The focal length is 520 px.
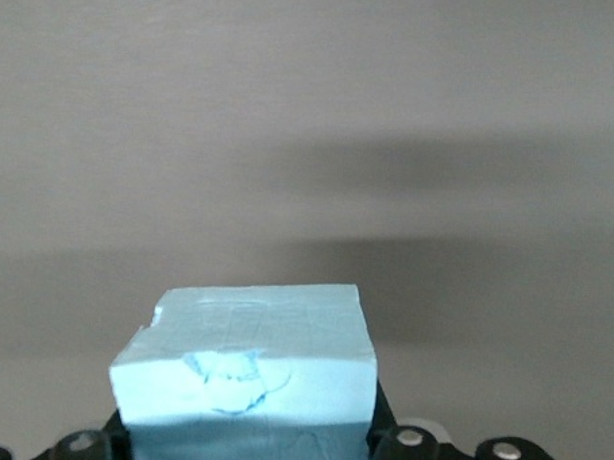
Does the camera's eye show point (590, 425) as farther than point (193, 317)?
Yes

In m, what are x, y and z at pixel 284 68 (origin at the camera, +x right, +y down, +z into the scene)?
(-0.012, -0.085, 0.271)

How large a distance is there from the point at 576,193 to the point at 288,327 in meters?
0.22

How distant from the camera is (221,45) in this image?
26.7cm

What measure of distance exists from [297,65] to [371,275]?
0.12 metres

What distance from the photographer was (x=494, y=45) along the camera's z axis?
10.56 inches

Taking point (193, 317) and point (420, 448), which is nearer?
point (420, 448)

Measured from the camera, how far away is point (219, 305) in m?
0.15

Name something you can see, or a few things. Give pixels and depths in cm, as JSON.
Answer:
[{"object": "blue block", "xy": [244, 394], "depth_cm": 11.8}]

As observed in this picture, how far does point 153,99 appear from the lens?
0.901ft

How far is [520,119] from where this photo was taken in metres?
0.28

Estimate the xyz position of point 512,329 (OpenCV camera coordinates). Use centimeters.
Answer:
(12.0, 5.8, 31.1)

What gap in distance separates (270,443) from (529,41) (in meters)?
0.24

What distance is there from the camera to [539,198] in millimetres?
290

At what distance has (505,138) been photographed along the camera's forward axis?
0.28 metres

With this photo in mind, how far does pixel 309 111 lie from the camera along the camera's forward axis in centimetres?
27.7

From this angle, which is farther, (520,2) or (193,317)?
(520,2)

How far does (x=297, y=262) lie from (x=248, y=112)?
0.288 ft
